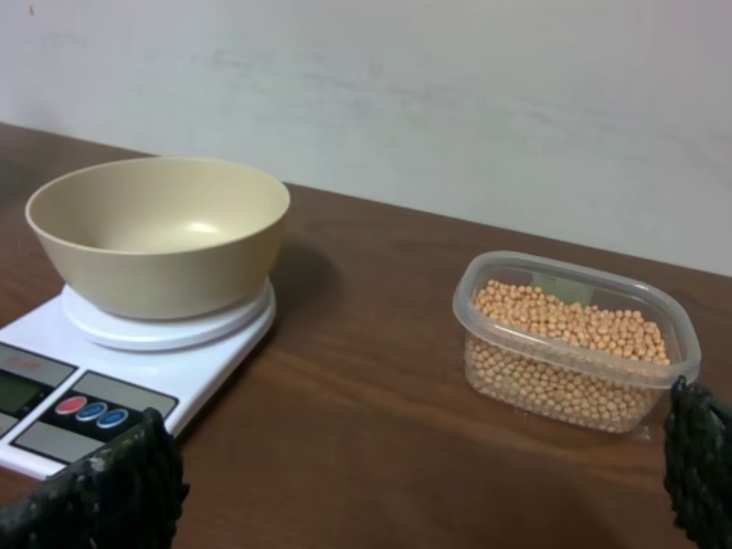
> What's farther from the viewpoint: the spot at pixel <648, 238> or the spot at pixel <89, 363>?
the spot at pixel <648, 238>
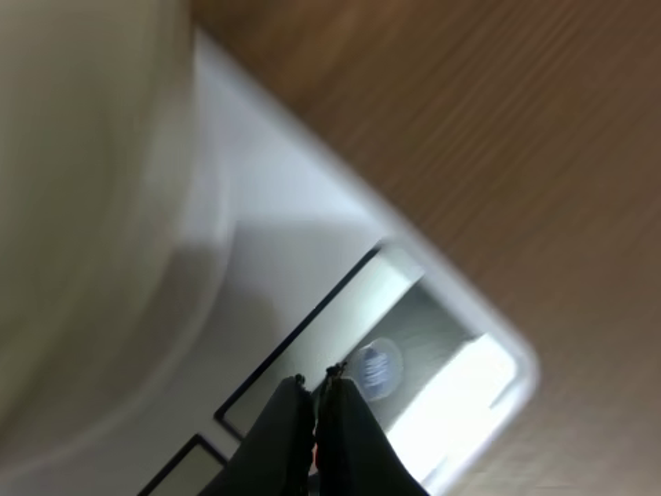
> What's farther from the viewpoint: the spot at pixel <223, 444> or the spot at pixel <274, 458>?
the spot at pixel <223, 444>
